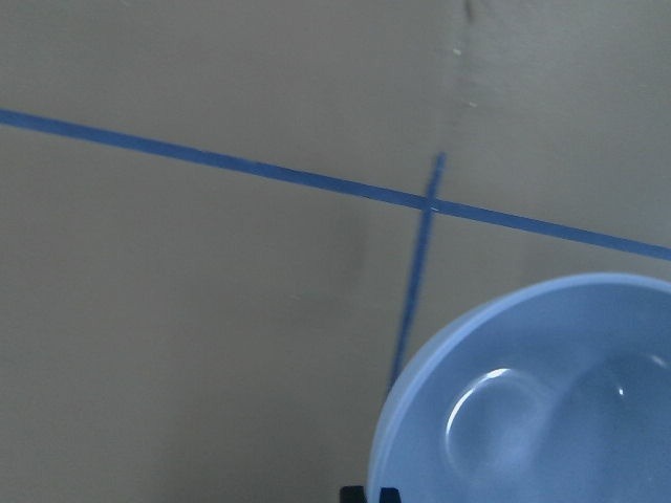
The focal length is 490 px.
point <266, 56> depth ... 35 centimeters
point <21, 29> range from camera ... 32 centimeters
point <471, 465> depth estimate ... 20 centimeters
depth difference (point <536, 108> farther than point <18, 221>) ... 7 centimeters
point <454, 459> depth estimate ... 20 centimeters
